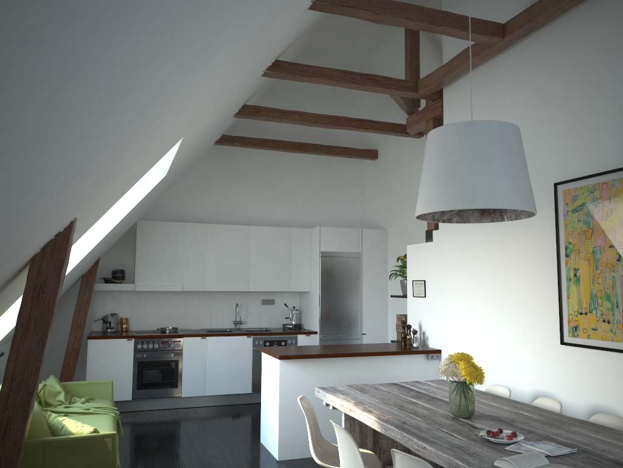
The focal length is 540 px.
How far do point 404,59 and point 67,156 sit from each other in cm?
619

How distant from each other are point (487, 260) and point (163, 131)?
3091mm

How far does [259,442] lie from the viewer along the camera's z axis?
5.30 meters

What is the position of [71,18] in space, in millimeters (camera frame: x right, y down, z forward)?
(-426, -382, 958)

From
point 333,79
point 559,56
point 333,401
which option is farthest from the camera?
point 333,79

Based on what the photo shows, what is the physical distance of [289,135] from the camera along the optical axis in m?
8.30

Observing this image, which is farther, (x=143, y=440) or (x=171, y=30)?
(x=143, y=440)

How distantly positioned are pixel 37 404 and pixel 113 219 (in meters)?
1.93

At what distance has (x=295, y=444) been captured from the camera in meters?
4.82

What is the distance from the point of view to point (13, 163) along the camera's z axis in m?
1.31

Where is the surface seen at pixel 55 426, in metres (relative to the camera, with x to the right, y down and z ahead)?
(-1.65, 1.24, 3.47)

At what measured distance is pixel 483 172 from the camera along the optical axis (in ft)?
9.62

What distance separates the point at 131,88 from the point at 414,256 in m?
4.64

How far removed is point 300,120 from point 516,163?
3.83 m

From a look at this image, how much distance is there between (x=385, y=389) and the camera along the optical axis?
3.96 meters

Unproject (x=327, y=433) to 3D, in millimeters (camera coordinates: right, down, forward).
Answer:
(147, 1822, 4934)

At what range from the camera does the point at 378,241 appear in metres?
7.83

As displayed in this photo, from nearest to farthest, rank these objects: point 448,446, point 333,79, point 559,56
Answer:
point 448,446
point 559,56
point 333,79

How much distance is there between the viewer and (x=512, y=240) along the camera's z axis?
4.45 meters

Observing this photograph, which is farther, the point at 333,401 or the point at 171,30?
the point at 333,401

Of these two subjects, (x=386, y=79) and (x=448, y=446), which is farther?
(x=386, y=79)

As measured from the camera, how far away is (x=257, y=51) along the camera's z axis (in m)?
3.50

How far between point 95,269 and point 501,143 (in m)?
5.28
